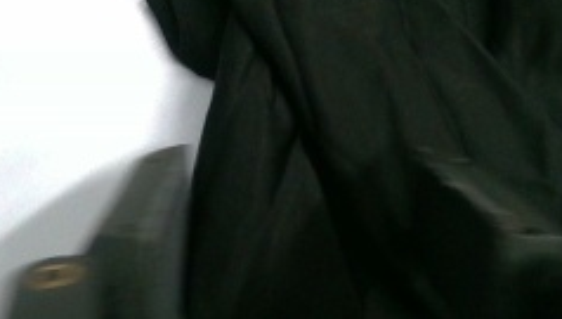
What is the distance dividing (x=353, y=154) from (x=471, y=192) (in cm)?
2.3

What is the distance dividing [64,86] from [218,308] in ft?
0.209

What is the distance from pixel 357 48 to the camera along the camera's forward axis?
0.100m

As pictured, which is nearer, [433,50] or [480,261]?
[480,261]

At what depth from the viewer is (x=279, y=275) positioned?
88 mm

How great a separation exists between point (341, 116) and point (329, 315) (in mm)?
36

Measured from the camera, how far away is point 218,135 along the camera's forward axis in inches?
3.68

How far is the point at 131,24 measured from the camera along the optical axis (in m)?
0.121

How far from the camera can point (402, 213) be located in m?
0.096

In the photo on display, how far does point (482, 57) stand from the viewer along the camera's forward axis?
0.353 ft

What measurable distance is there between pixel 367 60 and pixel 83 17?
0.069 meters

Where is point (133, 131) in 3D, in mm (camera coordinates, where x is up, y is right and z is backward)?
(7, -34, -116)

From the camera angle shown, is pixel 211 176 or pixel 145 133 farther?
pixel 145 133

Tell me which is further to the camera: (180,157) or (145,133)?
(145,133)

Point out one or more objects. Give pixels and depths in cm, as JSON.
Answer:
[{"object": "cloth", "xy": [466, 48], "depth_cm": 10.8}]

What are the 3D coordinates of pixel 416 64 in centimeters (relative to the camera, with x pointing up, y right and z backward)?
(1.9, 2.7, -10.4)

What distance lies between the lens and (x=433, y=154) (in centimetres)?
9.7

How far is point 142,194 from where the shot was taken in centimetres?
7.9
